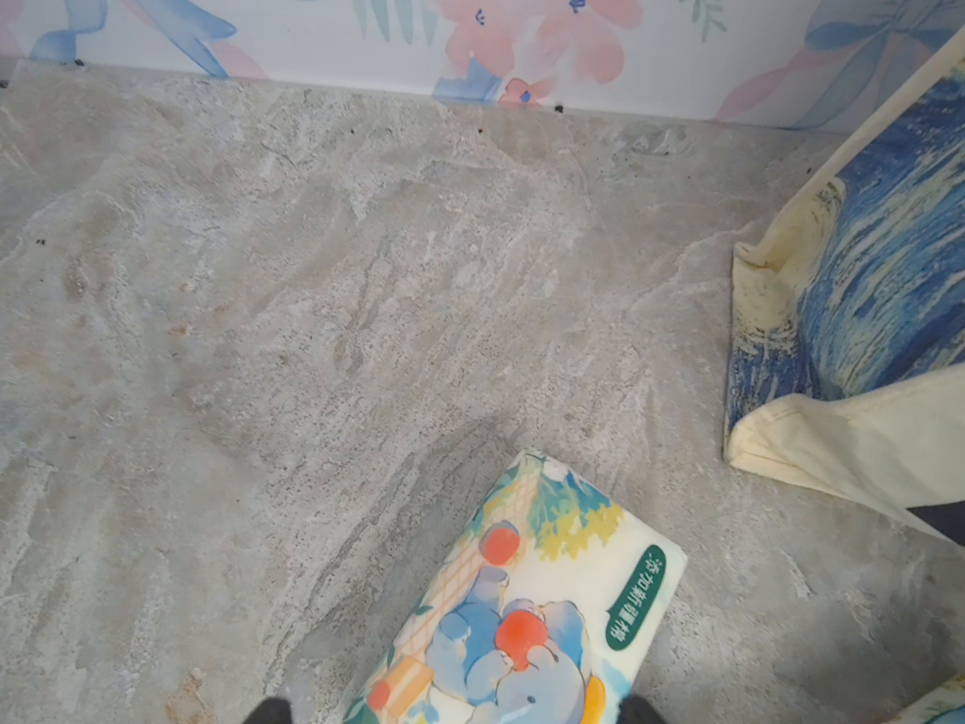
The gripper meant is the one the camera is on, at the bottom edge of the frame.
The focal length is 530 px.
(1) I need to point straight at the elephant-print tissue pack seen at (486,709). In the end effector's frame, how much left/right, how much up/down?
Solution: right: 1.1 cm, down: 9.7 cm
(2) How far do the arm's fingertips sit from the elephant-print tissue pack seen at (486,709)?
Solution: roughly 12.1 cm
